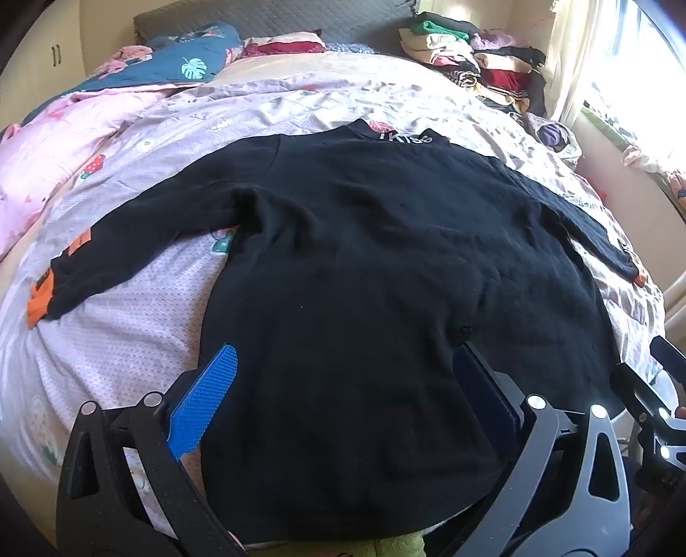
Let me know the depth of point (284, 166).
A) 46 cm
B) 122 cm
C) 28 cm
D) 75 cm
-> C)
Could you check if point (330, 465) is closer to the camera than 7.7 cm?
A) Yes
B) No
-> B)
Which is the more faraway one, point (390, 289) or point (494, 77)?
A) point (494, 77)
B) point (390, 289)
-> A)
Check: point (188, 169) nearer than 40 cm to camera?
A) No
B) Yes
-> B)
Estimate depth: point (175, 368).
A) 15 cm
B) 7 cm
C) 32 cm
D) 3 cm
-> A)
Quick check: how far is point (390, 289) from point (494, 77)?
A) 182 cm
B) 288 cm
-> A)
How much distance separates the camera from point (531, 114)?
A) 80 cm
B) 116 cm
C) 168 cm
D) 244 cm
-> B)
